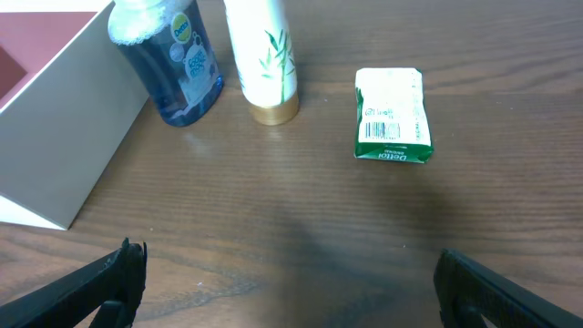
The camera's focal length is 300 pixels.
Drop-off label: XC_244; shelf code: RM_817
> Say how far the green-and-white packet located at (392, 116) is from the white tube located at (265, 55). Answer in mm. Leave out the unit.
108
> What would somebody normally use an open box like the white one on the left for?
It is normally used for holding or storing things.
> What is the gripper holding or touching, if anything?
Nothing at all
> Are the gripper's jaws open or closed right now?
The gripper is open, with its two jaws wide apart.
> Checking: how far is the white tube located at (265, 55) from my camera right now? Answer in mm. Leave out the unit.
217
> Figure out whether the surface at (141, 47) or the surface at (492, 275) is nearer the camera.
surface at (492, 275)
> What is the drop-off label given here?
The drop-off label is XC_244.
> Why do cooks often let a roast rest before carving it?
Resting helps the meat keep its juices when it is sliced.
